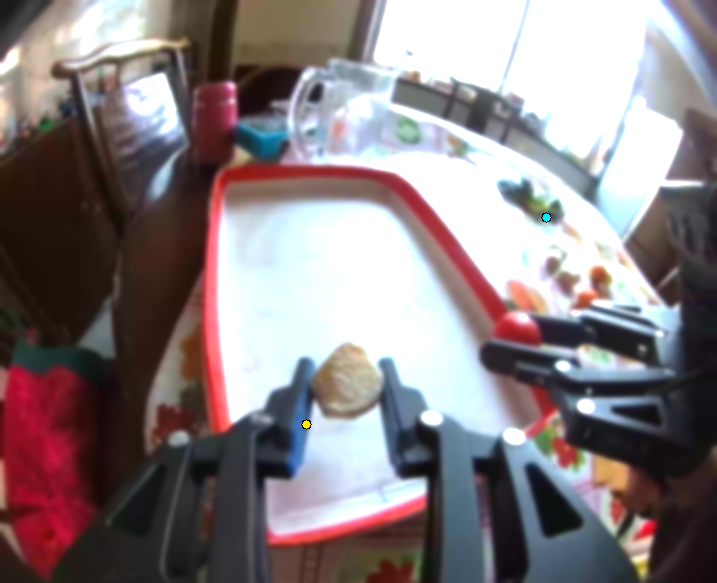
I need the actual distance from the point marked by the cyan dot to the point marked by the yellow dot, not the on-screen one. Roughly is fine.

Around 554 mm

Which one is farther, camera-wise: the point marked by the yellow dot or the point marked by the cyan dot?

The point marked by the cyan dot

